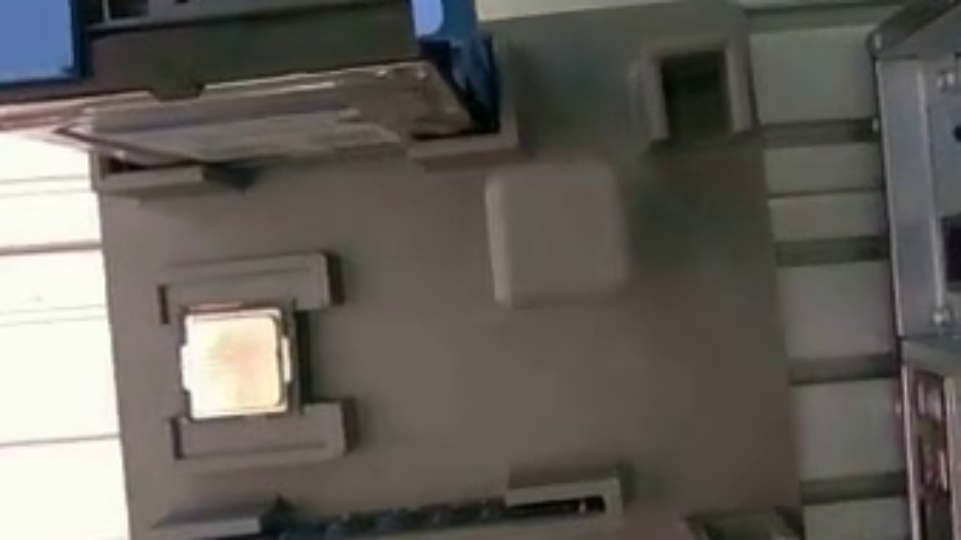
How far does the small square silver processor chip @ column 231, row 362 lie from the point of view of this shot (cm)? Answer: Depth: 35.2 cm.
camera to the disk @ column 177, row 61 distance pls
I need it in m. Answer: It's roughly 0.221 m from the lens.
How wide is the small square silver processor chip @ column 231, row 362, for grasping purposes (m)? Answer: The small square silver processor chip @ column 231, row 362: about 0.035 m.
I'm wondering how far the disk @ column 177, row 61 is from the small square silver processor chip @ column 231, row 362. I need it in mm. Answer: roughly 156 mm
